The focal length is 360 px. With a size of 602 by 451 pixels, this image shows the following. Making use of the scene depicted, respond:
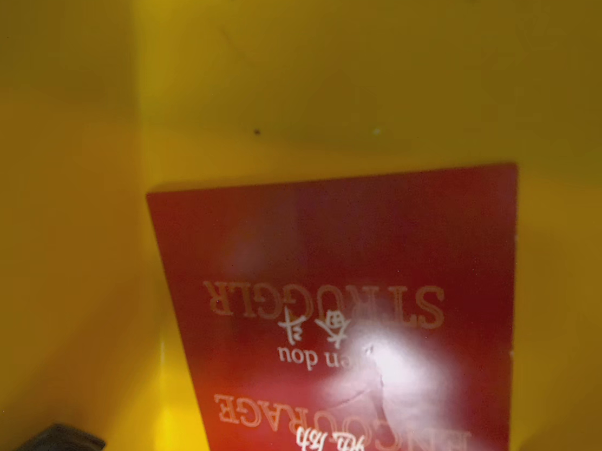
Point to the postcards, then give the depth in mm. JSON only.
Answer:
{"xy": [335, 262], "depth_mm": 83}

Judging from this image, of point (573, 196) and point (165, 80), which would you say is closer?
point (573, 196)

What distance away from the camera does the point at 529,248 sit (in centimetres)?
6.7

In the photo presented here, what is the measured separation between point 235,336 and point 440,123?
69mm

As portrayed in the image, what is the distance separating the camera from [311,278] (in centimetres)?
8.6

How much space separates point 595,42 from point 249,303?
0.088 meters

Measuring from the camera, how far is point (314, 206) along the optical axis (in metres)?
0.083

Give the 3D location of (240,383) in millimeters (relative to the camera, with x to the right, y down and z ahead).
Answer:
(-16, 40, 100)

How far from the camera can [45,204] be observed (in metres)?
0.083

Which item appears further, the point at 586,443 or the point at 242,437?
the point at 242,437

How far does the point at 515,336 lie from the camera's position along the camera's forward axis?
71mm

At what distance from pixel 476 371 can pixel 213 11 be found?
0.094 meters

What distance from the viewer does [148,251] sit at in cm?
10.1

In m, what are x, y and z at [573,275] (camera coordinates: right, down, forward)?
(0.054, 0.009, 0.065)

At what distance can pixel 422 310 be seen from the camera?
0.078 meters

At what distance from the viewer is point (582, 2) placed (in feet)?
0.200
